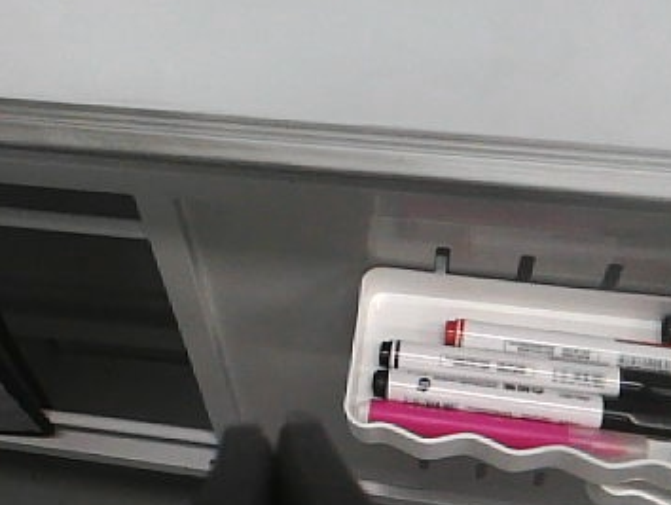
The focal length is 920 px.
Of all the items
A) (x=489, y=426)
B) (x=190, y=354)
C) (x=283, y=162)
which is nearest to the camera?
(x=283, y=162)

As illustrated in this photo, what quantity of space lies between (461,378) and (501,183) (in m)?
0.139

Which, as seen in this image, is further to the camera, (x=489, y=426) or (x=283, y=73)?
(x=489, y=426)

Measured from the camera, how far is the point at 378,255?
0.458 metres

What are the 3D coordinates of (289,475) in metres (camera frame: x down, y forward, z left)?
(0.023, 0.098, 0.005)

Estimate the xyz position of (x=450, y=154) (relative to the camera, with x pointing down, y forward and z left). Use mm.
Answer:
(-35, 337, -41)

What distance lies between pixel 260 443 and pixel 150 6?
261 millimetres

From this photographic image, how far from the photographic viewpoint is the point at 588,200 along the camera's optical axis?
1.117ft

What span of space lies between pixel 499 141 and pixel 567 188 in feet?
0.095

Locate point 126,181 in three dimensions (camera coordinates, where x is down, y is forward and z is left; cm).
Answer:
(-3.1, 40.5, 9.3)

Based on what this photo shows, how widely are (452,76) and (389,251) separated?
14.2 cm

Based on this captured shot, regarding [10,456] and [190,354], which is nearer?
[190,354]

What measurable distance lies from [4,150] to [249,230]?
12.8 centimetres

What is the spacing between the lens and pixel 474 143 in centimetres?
33.6

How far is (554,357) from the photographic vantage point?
451mm

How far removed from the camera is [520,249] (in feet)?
1.446

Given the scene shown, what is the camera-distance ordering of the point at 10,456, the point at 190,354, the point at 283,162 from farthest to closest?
the point at 10,456 → the point at 190,354 → the point at 283,162

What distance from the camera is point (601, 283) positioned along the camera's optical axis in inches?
17.87

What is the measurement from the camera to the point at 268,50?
1.095 feet

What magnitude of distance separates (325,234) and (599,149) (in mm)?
155

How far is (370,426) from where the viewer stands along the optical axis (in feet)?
1.401

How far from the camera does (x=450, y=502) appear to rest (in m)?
0.696

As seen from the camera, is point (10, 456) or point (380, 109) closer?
point (380, 109)
